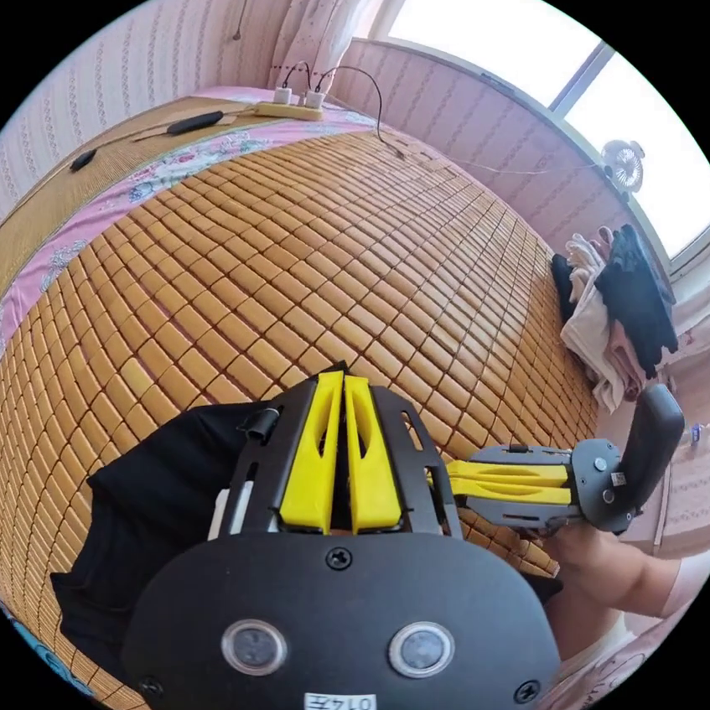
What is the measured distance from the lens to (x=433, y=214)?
413 mm

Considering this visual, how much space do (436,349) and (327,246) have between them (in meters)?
0.194

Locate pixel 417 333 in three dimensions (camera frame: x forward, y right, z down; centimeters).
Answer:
(28.0, 7.6, -2.7)

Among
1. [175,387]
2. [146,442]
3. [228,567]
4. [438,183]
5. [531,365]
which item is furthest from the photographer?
[438,183]

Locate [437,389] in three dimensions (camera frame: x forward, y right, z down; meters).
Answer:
(0.258, 0.095, 0.038)

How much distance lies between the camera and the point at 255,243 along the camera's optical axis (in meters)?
0.266

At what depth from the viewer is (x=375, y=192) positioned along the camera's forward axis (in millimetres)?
386

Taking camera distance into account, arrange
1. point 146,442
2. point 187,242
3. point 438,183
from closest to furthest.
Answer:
point 146,442 → point 187,242 → point 438,183

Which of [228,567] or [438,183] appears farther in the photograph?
[438,183]

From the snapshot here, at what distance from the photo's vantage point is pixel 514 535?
20.6 cm

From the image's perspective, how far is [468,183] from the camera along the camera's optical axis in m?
0.572

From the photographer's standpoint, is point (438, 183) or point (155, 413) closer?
point (155, 413)

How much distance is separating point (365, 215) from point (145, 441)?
0.406 meters

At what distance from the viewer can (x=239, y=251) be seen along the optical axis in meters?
0.256

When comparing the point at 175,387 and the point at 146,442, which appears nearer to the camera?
the point at 146,442

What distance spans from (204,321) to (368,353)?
0.176m

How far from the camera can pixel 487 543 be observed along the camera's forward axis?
0.195 metres

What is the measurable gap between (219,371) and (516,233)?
2.499 feet

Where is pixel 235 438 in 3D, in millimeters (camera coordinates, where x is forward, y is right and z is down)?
(168, -96, 67)

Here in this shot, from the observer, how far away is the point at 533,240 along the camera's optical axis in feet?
1.822

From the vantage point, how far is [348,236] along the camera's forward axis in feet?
1.025

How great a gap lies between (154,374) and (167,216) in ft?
0.832

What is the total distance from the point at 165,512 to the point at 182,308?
0.658 ft
